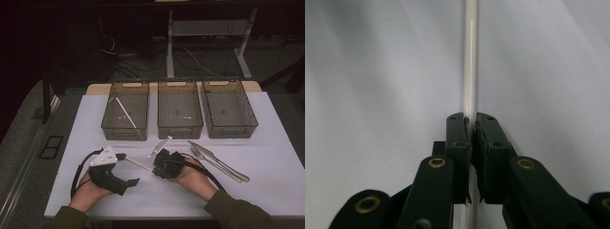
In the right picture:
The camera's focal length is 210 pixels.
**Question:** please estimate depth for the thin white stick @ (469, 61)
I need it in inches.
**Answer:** In this image, the depth of the thin white stick @ (469, 61) is roughly 4.8 in.

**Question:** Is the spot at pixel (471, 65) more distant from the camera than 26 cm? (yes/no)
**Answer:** no

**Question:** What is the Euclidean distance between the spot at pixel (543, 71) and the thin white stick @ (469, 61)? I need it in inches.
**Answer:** A string stretched from the spot at pixel (543, 71) to the thin white stick @ (469, 61) would measure 1.7 in.

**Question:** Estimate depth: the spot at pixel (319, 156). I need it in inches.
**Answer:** From where the picture was taken, the spot at pixel (319, 156) is about 4.3 in away.

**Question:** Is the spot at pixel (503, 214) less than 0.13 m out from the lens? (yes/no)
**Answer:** yes

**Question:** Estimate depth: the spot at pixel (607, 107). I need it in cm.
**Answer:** Relative to the camera, the spot at pixel (607, 107) sits at a depth of 11.7 cm.

